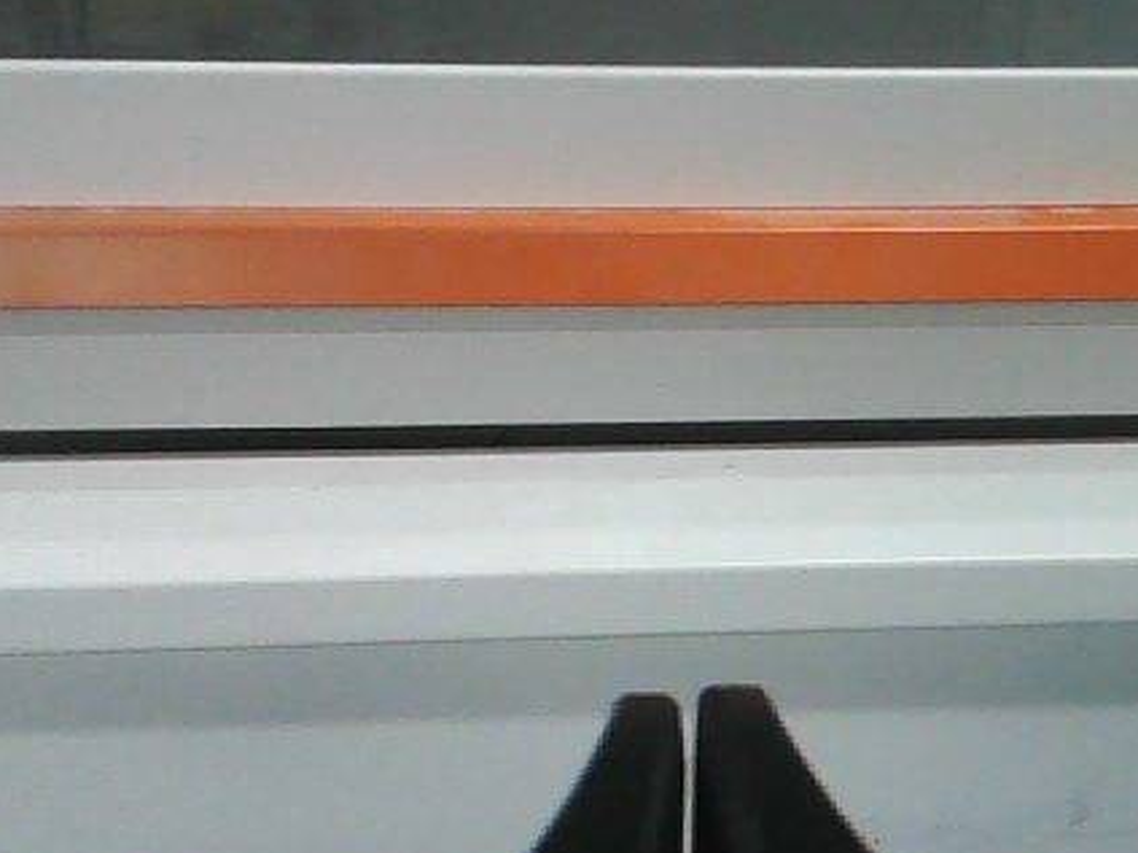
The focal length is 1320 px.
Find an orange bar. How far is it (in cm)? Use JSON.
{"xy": [1112, 251], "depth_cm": 35.0}
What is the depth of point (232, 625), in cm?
32.8
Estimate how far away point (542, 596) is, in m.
0.331
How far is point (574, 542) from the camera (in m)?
0.335
